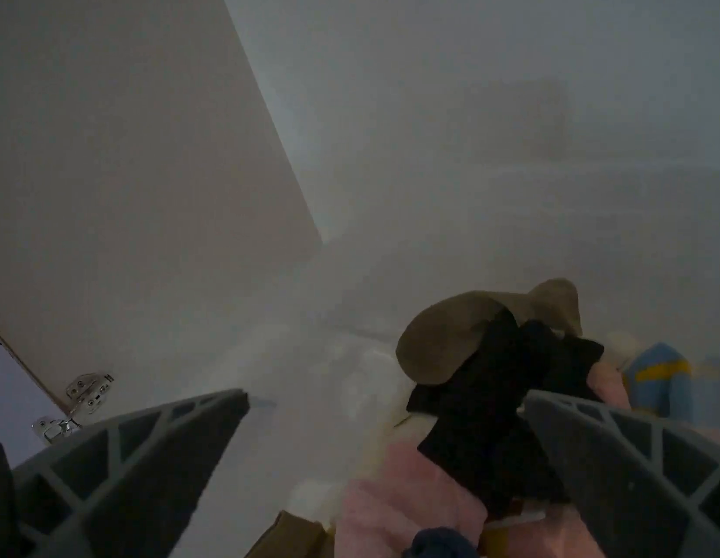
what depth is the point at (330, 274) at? ~771 mm
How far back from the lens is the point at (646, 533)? ~62 mm
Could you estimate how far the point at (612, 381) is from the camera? ~311 mm
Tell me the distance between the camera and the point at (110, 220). ~549 mm
